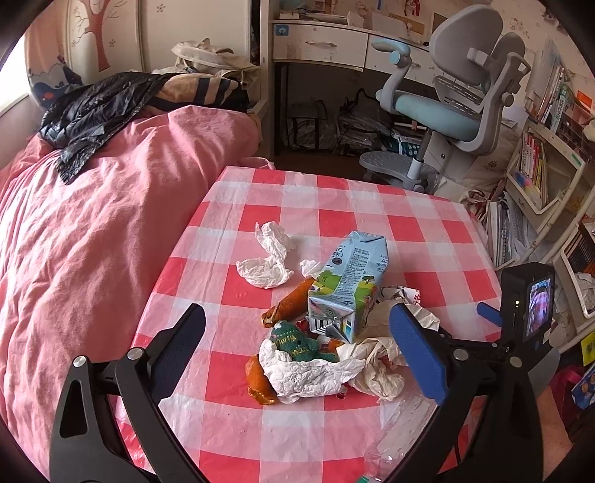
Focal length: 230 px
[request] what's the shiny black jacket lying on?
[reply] It's lying on the pink bedding.
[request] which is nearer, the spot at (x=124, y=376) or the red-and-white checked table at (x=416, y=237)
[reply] spot at (x=124, y=376)
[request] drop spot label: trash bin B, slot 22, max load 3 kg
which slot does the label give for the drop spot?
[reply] Slot 22
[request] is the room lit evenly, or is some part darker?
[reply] No, the space under the desk is much darker than the rest.
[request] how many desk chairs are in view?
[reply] Just one
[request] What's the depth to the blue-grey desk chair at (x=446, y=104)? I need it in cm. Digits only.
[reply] 47.3
